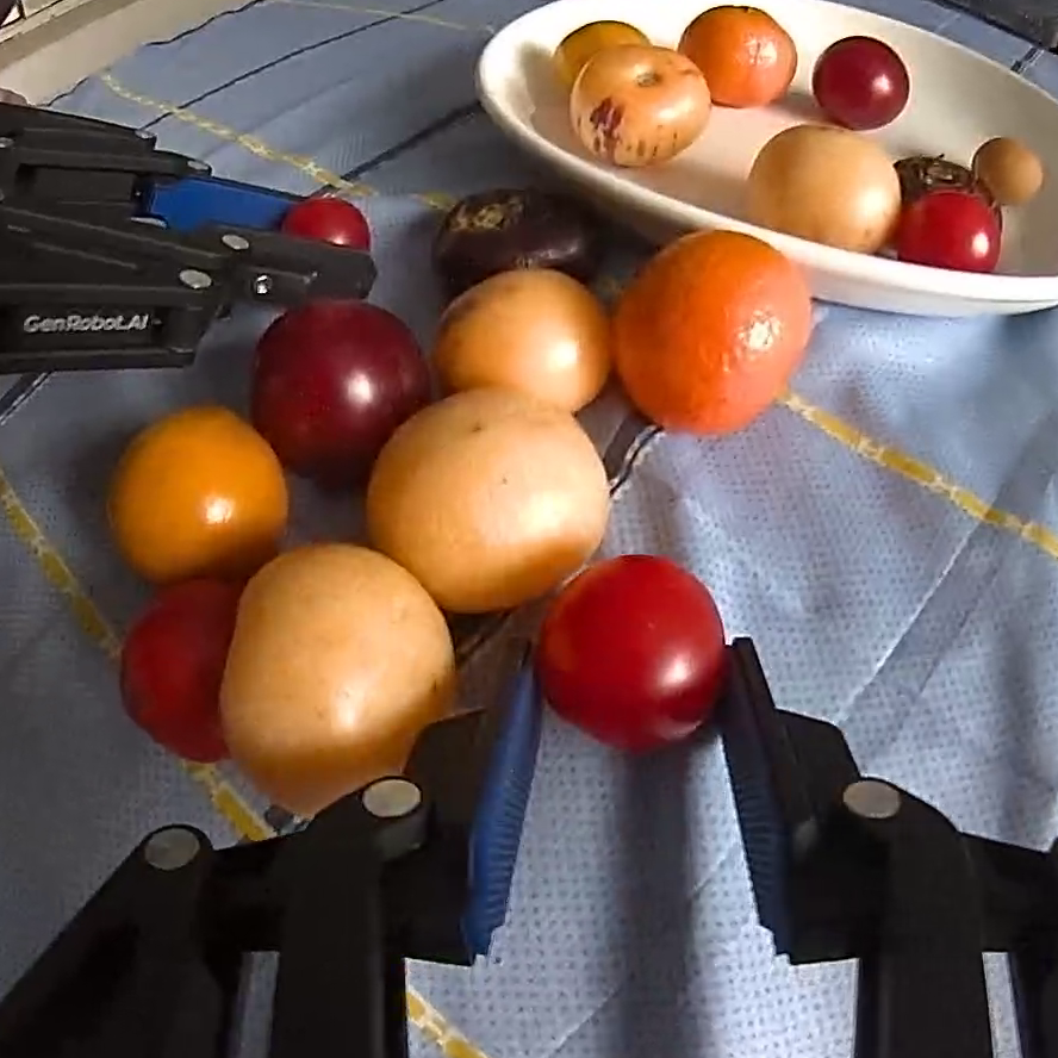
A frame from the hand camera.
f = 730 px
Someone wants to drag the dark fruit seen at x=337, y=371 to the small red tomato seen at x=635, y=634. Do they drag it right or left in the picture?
Right.
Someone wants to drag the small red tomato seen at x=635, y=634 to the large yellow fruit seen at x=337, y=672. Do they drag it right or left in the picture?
Left.
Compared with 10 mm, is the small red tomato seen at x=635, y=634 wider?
Yes.
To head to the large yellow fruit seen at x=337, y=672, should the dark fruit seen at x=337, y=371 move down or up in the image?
Down.
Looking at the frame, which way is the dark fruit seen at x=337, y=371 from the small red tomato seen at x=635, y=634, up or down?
Up.
